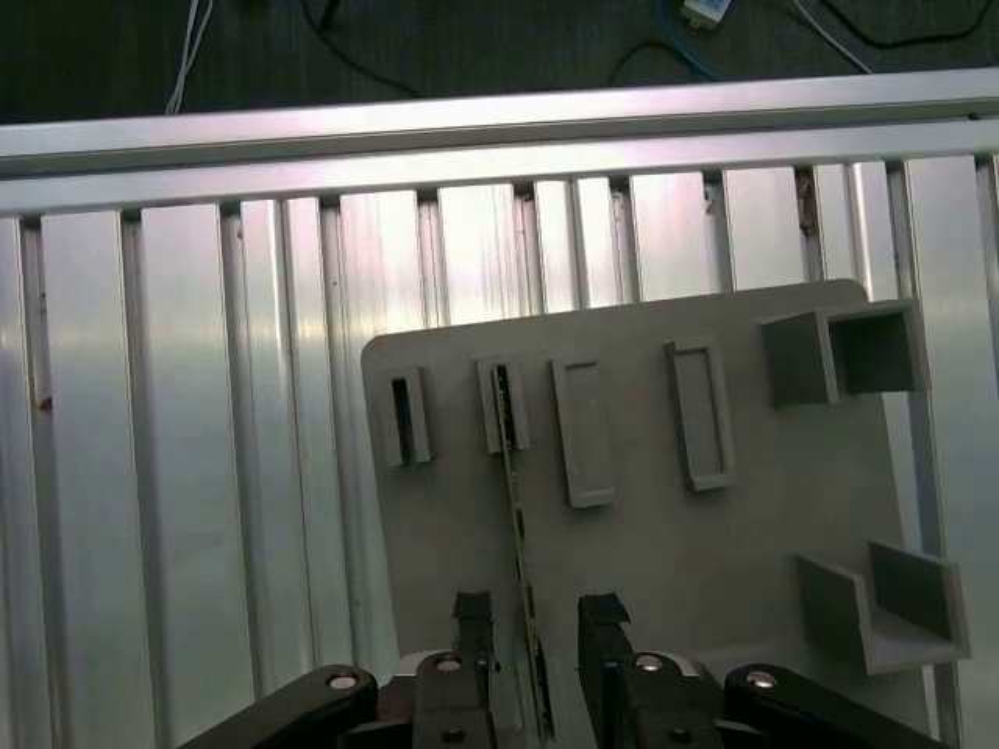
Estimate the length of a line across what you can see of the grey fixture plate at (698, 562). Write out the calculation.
Actual size ≈ 20.5 cm
Opposite edges: (390, 564), (896, 502)
Size in the image = √((896 − 390)² + (564 − 502)²) = 510 px
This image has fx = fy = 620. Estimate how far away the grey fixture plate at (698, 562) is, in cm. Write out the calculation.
Depth = focal length × actual size ÷ size in the image = 620 × 20.5 ÷ 510 = 24.9 cm
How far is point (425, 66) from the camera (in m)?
1.085
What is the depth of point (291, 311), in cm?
25.1
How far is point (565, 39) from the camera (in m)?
1.098
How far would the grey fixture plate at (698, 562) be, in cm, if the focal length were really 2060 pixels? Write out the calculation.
Depth = focal length × actual size ÷ size in the image = 2060 × 20.5 ÷ 510 = 82.8 cm
